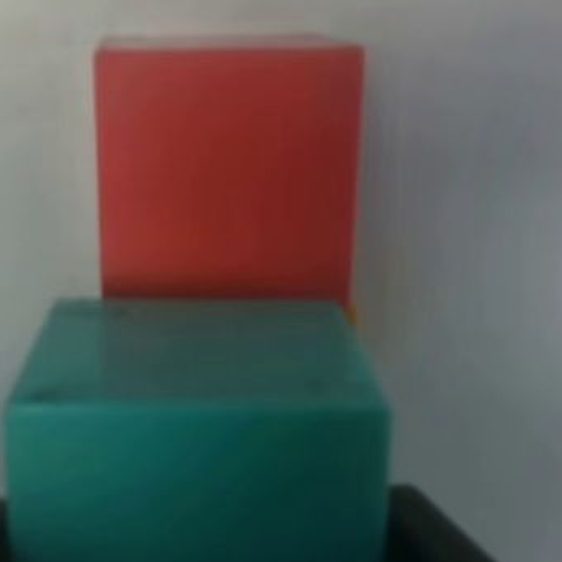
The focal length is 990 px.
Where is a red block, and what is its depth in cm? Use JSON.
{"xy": [229, 139], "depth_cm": 15.0}
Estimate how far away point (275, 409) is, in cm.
10.5
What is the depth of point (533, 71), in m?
0.185
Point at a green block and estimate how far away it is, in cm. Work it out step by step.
Location: (200, 445)
Opposite edges: (8, 495), (386, 495)
Span in the image = 386 − 8 = 378 px
Actual span ≈ 4.0 cm
Distance = focal length × actual span / span in the image = 990 × 4.0 / 378 = 10.5 cm
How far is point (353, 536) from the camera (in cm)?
10.7
